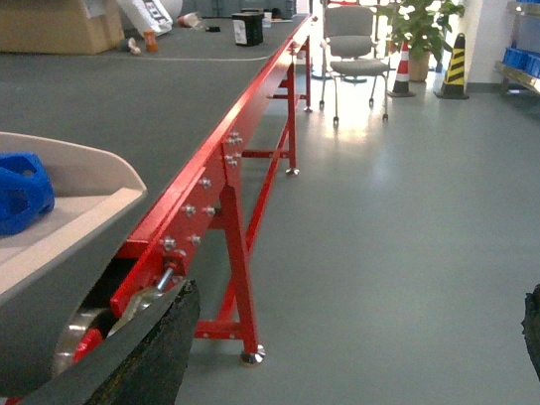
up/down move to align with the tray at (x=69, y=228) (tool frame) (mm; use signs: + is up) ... -80
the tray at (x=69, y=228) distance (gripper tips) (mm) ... 251
